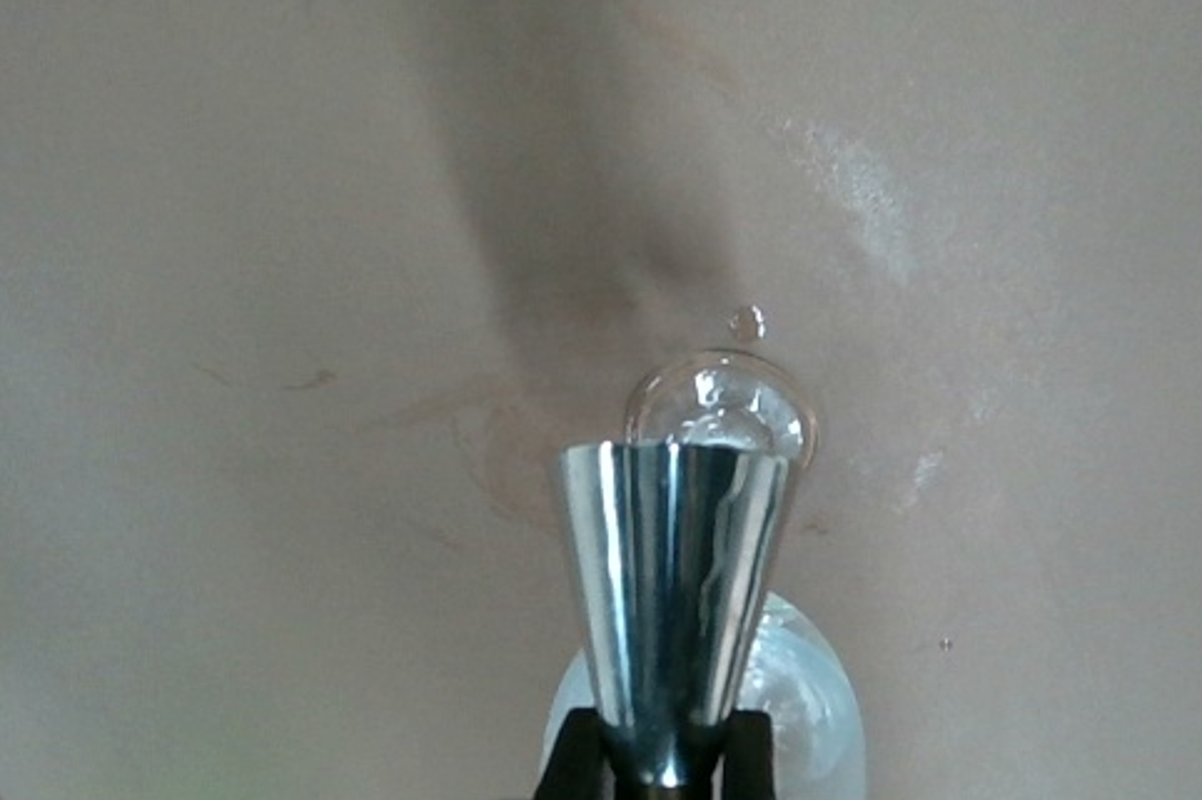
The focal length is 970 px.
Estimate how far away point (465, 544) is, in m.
0.383
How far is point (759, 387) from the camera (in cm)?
33.9
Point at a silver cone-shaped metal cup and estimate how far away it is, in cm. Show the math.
Pixel: (672, 522)
Edges: (649, 785), (677, 444)
Size in the image = sqrt((677 - 649)**2 + (785 - 444)**2) = 342 px
True size ~ 5.0 cm
Depth = focal length * true size / size in the image = 970 * 5.0 / 342 = 14.2 cm
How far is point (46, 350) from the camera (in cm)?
34.0
